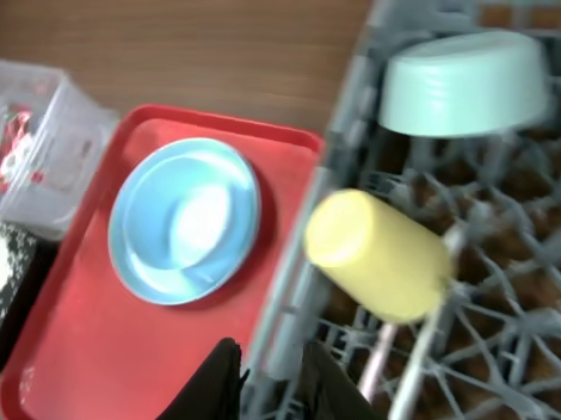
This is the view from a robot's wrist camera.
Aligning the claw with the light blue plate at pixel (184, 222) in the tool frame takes 97 millimeters left and 116 millimeters down.
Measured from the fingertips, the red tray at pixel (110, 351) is 385 millimeters away.
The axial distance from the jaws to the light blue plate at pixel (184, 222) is 314 millimeters.
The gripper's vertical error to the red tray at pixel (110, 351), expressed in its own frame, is 239 millimeters down.
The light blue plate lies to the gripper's left.
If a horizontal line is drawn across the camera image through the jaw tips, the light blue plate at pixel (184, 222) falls above it.
